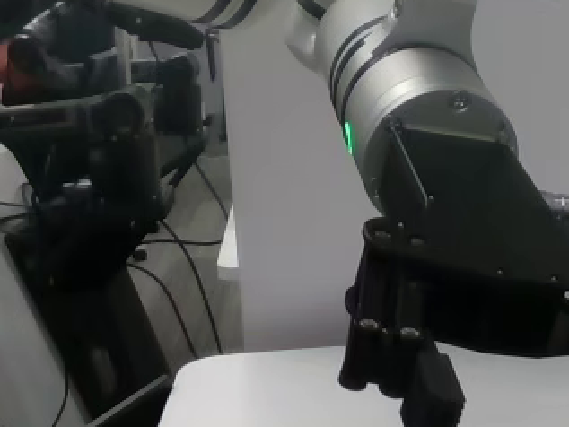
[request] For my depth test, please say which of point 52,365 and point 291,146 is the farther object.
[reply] Point 52,365.
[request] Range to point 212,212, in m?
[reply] 2.30 m.
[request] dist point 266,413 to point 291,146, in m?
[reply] 0.21 m.
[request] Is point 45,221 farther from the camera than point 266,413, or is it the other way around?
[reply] Point 45,221.
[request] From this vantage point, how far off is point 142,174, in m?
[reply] 1.67 m.
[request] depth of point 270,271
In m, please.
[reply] 0.85 m.
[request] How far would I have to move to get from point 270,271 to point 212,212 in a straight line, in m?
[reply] 1.45 m.
